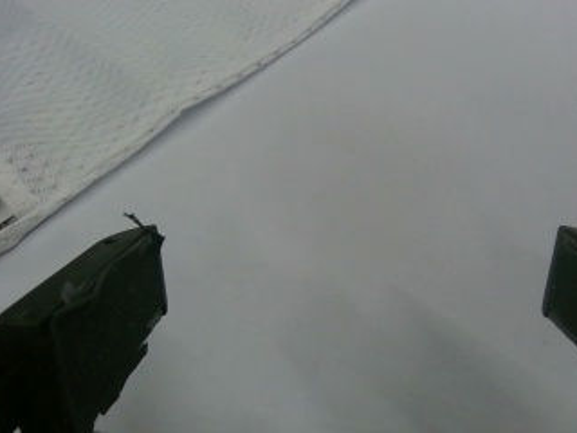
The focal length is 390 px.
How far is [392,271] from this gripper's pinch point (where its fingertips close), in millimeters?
43

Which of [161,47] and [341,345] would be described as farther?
[161,47]

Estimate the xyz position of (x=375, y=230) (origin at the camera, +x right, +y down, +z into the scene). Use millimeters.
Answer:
(35, 5, 156)

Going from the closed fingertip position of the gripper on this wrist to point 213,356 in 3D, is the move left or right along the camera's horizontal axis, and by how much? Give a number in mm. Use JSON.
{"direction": "left", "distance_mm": 43}

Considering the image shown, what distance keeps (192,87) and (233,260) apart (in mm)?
92

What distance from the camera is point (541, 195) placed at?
0.155m

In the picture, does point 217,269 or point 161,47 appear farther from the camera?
point 161,47

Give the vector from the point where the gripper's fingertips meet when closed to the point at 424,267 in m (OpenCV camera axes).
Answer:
(0.035, 0.011, 0.035)

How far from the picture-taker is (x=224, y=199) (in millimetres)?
167

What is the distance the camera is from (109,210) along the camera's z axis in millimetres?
168

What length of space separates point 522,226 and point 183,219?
0.137m

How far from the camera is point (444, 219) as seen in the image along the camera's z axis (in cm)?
15.5

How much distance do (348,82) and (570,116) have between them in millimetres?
106

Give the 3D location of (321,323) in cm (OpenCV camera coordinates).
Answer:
(1.2, 3.8, 14.0)

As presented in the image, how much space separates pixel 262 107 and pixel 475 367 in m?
0.143

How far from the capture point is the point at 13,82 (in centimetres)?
19.8

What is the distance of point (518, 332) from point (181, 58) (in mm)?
196

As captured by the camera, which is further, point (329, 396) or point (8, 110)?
point (8, 110)

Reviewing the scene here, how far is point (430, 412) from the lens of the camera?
0.406 feet

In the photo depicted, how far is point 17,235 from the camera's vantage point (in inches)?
6.44

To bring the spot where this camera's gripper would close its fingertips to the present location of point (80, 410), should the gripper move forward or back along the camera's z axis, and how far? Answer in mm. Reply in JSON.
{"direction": "back", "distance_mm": 47}

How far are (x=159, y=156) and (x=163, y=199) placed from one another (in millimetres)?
23

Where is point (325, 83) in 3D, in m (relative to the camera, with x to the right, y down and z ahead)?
(0.019, -0.067, 0.196)

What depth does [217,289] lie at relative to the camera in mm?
149

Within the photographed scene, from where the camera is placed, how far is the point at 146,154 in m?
0.181
